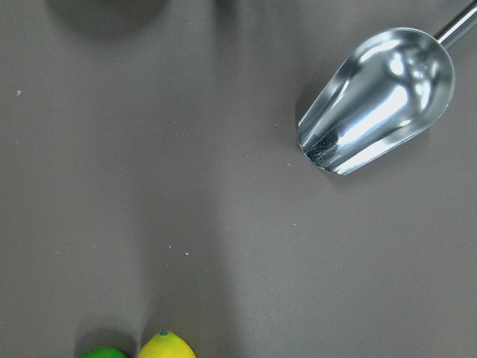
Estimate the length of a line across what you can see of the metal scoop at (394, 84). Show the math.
True size ≈ 9.9 cm
Opposite edges: (367, 39), (422, 130)
Size in the image = √((422 − 367)² + (130 − 39)²) = 106 px
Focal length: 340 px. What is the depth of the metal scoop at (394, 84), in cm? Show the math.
Depth = focal length × true size / size in the image = 340 × 9.9 / 106 = 31.8 cm
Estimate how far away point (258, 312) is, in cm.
36.6
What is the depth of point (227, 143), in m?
0.356
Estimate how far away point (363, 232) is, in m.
0.355
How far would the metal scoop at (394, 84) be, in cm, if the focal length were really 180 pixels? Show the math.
Depth = focal length × true size / size in the image = 180 × 9.9 / 106 = 16.8 cm
